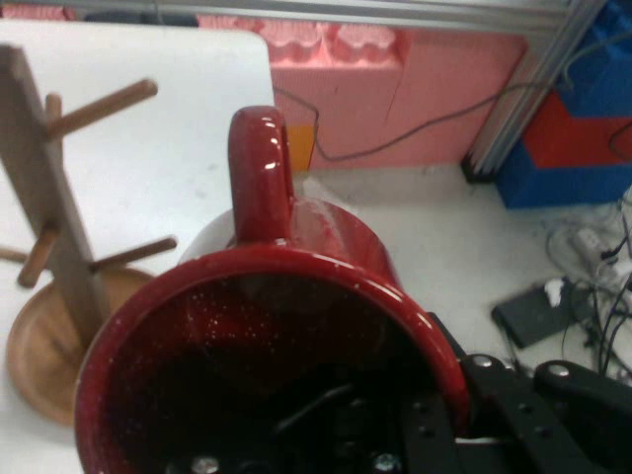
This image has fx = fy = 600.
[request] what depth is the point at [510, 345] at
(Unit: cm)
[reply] About 125.6 centimetres from the camera.
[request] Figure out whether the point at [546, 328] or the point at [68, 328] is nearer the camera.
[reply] The point at [68, 328] is in front.
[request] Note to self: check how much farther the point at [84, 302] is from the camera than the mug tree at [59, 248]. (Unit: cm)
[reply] Close to 6.2 centimetres.
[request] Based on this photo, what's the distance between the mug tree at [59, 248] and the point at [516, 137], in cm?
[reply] approx 120.4 centimetres
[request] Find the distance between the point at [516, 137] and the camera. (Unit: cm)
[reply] I'd say 137.1 centimetres.
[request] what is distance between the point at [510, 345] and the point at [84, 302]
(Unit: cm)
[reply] It's about 102.5 centimetres.
